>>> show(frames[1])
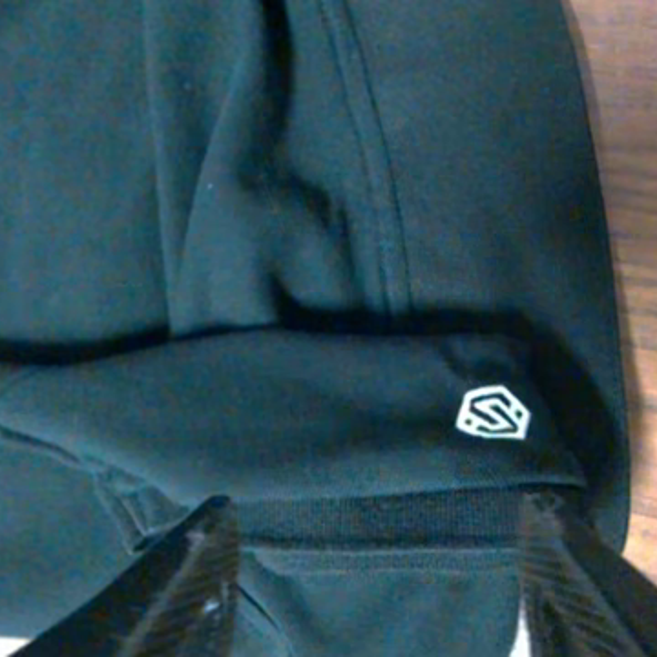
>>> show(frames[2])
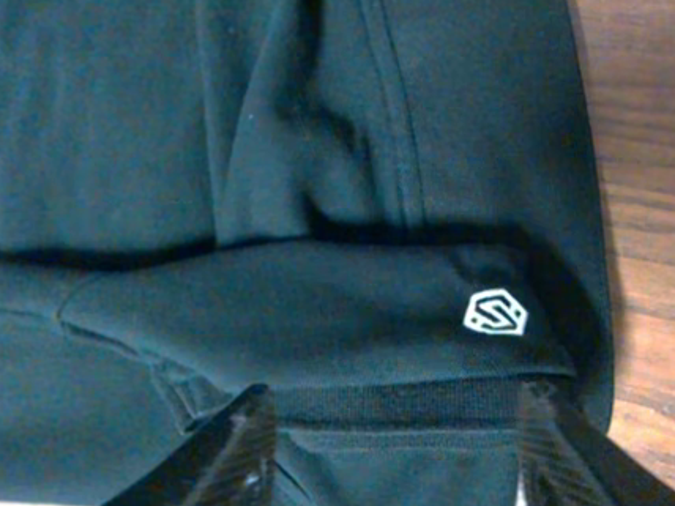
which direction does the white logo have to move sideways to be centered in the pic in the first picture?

left

